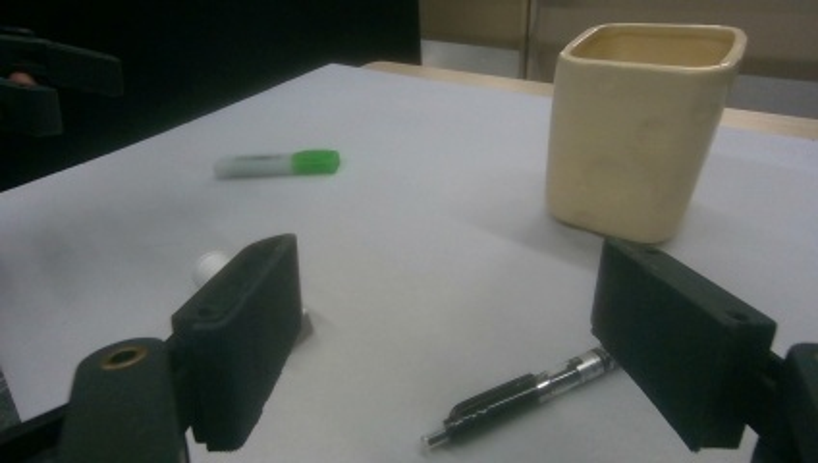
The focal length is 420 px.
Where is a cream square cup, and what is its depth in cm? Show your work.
Location: (645, 74)
Endpoints: (555, 94), (709, 145)
Size in pixels = √((709 - 555)² + (145 - 94)²) = 162 px
True size ≈ 8.3 cm
Depth = focal length × true size / size in pixels = 420 × 8.3 / 162 = 21.5 cm
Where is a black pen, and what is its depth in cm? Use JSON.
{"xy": [527, 390], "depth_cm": 18.7}
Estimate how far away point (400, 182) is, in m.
0.361
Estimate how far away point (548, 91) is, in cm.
54.1
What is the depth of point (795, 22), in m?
1.283
